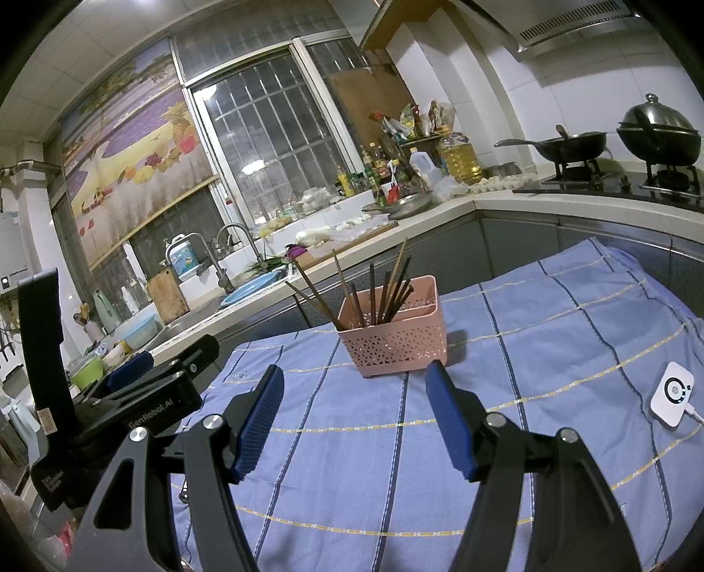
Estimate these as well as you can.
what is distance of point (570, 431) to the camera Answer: about 2.5 in
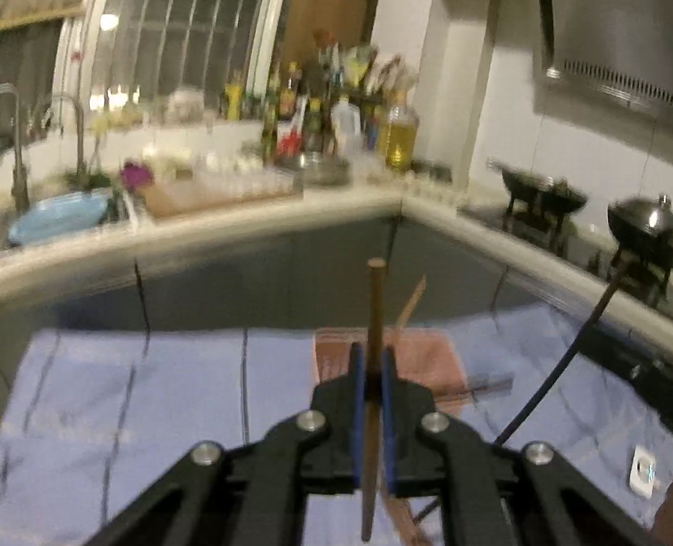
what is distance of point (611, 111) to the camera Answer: about 31.5 in
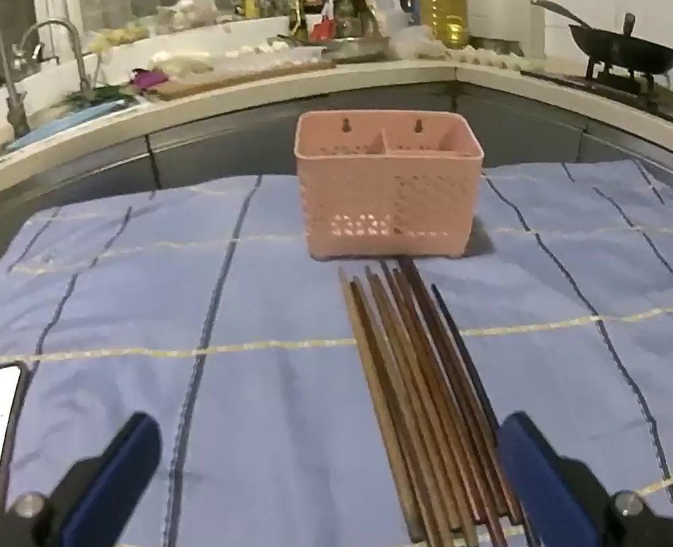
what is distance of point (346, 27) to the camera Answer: about 44.0 in
